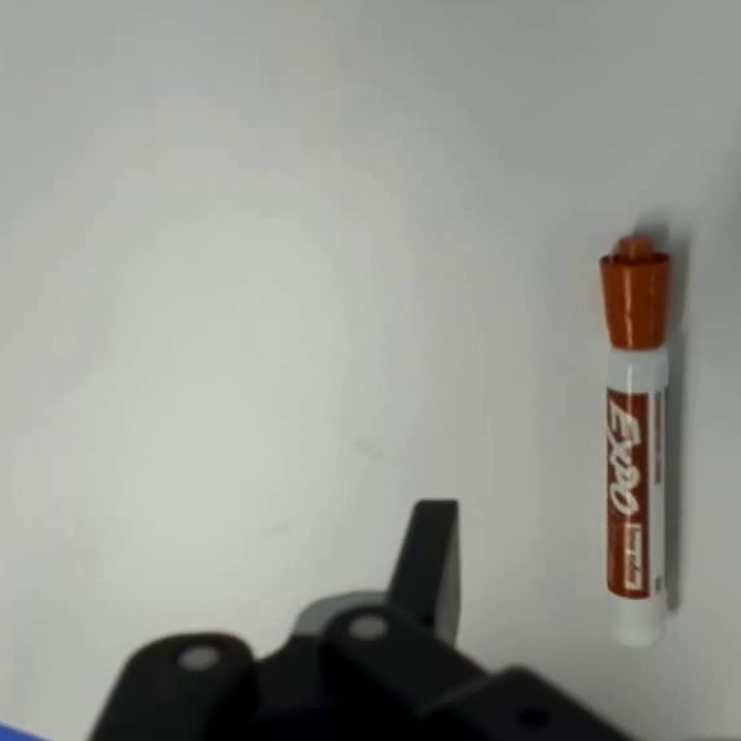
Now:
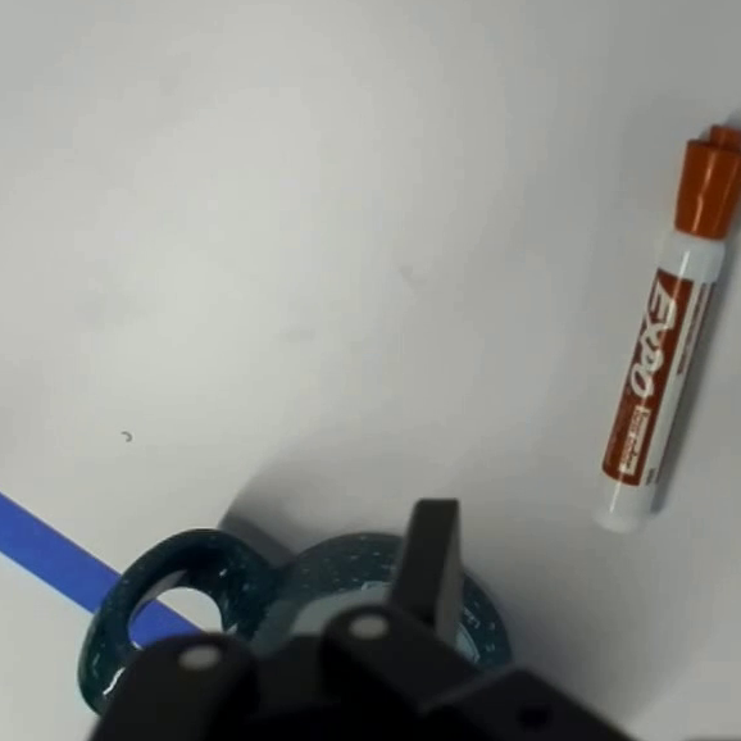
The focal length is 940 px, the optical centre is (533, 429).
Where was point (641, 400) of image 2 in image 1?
[628, 517]
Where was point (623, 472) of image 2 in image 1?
[630, 588]
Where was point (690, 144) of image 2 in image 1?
[603, 262]
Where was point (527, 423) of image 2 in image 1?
[520, 562]
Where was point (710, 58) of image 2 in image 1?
[601, 176]
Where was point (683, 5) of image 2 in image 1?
[560, 134]
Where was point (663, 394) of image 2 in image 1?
[648, 506]
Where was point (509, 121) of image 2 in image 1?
[421, 282]
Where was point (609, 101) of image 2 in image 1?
[514, 241]
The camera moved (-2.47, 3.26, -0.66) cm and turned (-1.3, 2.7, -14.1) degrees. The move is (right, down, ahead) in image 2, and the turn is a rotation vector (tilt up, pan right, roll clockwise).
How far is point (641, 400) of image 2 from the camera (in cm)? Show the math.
Same point in image 1: (628, 517)
Lens distortion: small
Without the rotation = (628, 517) rotated by (1.3, -2.7, 14.1) degrees = (562, 510)
Parallax in y = 510 - 400 = 110 px
Pixels from centre = 510 - 429 = 81 px
Depth = (focal length * move down - pixels from centre * move ahead) / parallax = (940 * 3.26 - 81 * (-0.66)) / 110 = (3064.4 - (-53.46)) / 110 = 3117.86 / 110 = 28.3 cm
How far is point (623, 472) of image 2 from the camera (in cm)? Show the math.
Same point in image 1: (630, 588)
Lens distortion: small
Without the rotation = (630, 588) rotated by (1.3, -2.7, 14.1) degrees = (547, 579)
Parallax in y = 579 - 472 = 107 px
Pixels from centre = 579 - 429 = 150 px
Depth = (focal length * move down - pixels from centre * move ahead) / parallax = (940 * 3.26 - 150 * (-0.66)) / 107 = (3064.4 - (-99)) / 107 = 3163.4 / 107 = 29.6 cm
